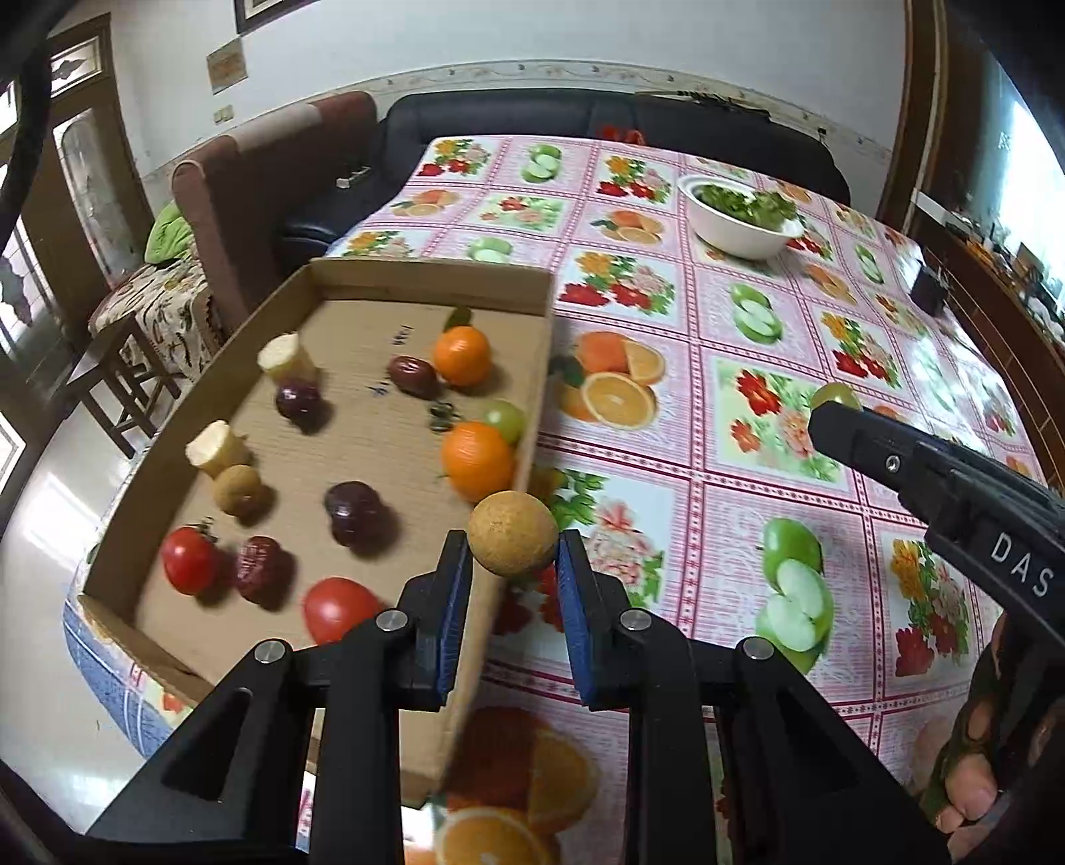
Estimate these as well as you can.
<question>In the image, which direction should the round tan fruit at <512, 529> be nudged to increase its distance from the brown armchair at <238, 184>, right or left?
A) left
B) right</question>
<answer>B)</answer>
<question>From the camera's view, a person staring at the brown armchair at <238, 184> hears 'look at the round tan fruit at <512, 529>'. Which way do they turn, left or right?
A) left
B) right</question>
<answer>B)</answer>
<question>With fake shallow focus locked on the nearest part of the scene, which of the round tan fruit at <512, 529> or the brown armchair at <238, 184> would look crisper?
A) the round tan fruit
B) the brown armchair</question>
<answer>A)</answer>
